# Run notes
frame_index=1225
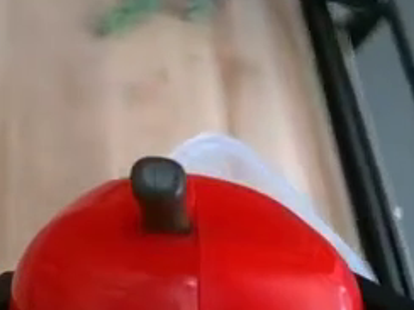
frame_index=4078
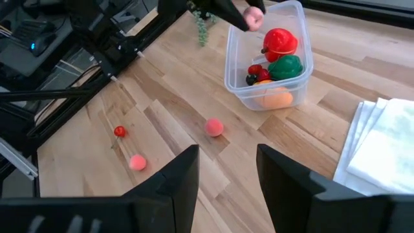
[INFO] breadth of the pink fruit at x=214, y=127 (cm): 3.1
